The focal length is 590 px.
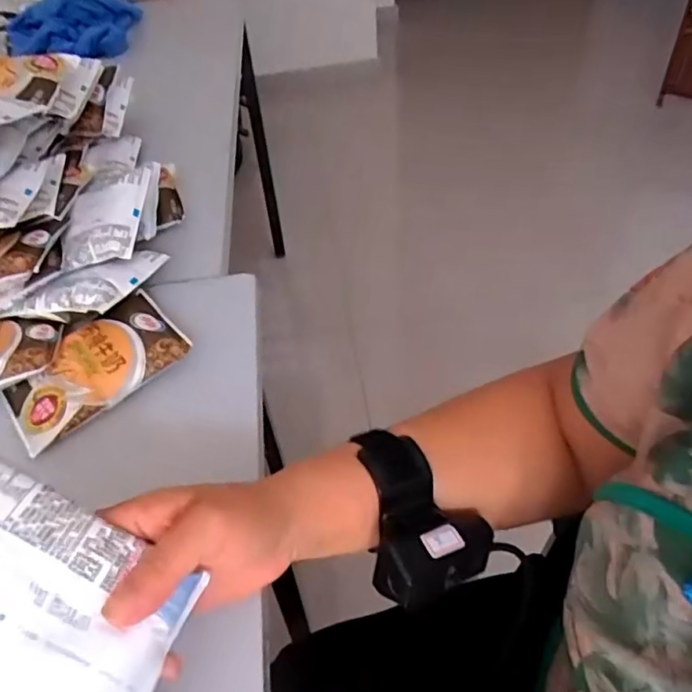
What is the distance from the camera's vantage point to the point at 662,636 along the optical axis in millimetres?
232

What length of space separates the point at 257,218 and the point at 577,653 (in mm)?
1863

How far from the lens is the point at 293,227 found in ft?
6.49

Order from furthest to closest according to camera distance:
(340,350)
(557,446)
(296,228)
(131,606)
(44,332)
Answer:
(340,350) → (296,228) → (44,332) → (557,446) → (131,606)

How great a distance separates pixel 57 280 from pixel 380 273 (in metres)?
1.69

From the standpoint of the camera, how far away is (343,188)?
1.96 m

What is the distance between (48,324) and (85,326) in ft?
0.13

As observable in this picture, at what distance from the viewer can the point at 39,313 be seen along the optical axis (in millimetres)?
473

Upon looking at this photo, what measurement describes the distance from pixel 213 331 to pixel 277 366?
1687 mm

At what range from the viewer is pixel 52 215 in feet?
1.65

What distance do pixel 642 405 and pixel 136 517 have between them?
24.9cm

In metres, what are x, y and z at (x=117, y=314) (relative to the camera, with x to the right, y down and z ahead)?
(-0.182, -0.025, 0.464)

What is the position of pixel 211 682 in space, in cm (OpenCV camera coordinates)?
(-7.2, 18.0, 31.1)

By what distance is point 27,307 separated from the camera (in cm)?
47.3

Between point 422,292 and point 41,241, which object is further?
point 422,292

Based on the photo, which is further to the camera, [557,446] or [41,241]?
[41,241]

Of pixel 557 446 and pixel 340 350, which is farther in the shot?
pixel 340 350

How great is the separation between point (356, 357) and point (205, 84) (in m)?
1.20

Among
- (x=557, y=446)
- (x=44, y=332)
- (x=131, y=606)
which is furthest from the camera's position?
(x=44, y=332)

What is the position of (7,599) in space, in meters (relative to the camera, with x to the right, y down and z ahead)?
(-0.137, 0.102, 0.233)

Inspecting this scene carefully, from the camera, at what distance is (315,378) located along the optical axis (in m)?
2.26

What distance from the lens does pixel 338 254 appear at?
2070mm

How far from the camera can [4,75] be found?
0.54m
